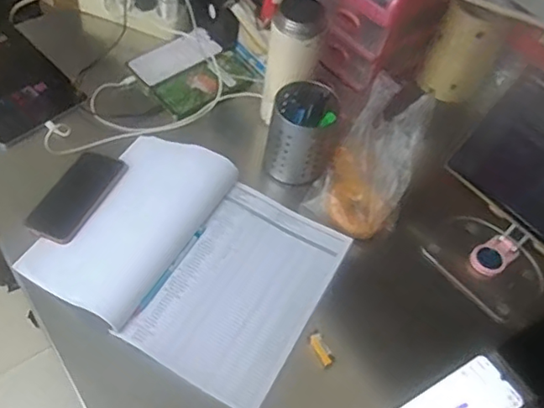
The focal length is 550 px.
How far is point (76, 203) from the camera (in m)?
0.791
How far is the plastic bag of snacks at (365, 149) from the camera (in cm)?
78.0
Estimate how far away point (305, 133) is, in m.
0.775
